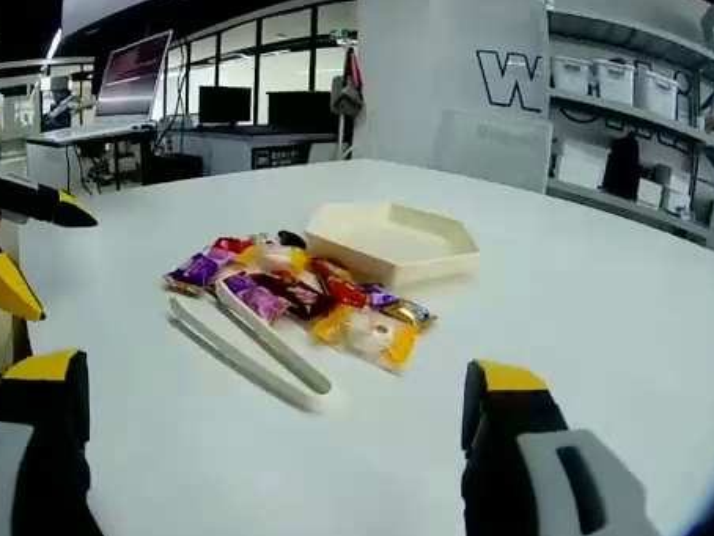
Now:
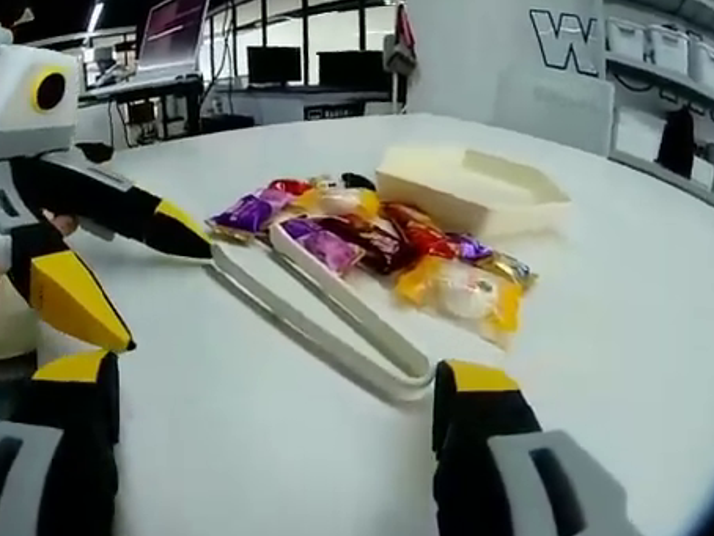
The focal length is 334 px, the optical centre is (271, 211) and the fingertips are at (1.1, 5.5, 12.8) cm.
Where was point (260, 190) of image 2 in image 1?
[207, 249]
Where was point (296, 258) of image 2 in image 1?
[235, 308]
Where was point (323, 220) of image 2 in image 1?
[258, 276]
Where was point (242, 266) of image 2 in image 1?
[194, 314]
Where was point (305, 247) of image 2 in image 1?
[243, 300]
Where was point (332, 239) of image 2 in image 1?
[264, 293]
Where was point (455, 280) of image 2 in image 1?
[357, 325]
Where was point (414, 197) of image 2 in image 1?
[336, 254]
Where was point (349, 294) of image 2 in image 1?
[275, 336]
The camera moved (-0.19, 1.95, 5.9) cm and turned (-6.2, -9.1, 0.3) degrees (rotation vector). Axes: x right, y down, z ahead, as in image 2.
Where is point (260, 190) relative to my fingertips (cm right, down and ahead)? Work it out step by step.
Match in image 1: (207, 249)
Lens distortion: small
Corrected for the turn = (207, 249) rotated by (6.2, 9.1, -0.3) degrees = (261, 212)
Disparity in y = 212 - 190 = 22 px
Pixels from centre = 212 - 211 = 1 px
Depth = (focal length · move down - pixels from centre · move ahead) / disparity = (334 · 1.95 - 1 · 5.9) / 22 = (651.3 - 5.9) / 22 = 645.4 / 22 = 29.3 cm
Right of the camera = (x - centre x) · depth / focal length = (260 - 271) · 29.3 / 334 = -1.0 cm
Down from the camera = (y - centre y) · depth / focal length = (190 - 211) · 29.3 / 334 = -1.8 cm
From the fingertips = (right, down, depth) - fingertips = (-1.0, -1.8, 29.3) - (1.1, 5.5, 12.8) = (-2.1, -7.3, 16.5) cm
Is that point where the fingertips would close? no
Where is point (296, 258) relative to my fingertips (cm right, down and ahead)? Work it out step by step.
Match in image 1: (235, 308)
Lens distortion: too large to triangulate
Estimated depth ≈ 20.1 cm
Right of the camera = (x - centre x) · depth / focal length = (296 - 271) · 20.1 / 334 = 1.5 cm
Down from the camera = (y - centre y) · depth / focal length = (258 - 211) · 20.1 / 334 = 2.8 cm
From the fingertips = (right, down, depth) - fingertips = (1.5, 2.8, 20.1) - (1.1, 5.5, 12.8) = (0.4, -2.7, 7.3) cm
Is that point where the fingertips would close? no
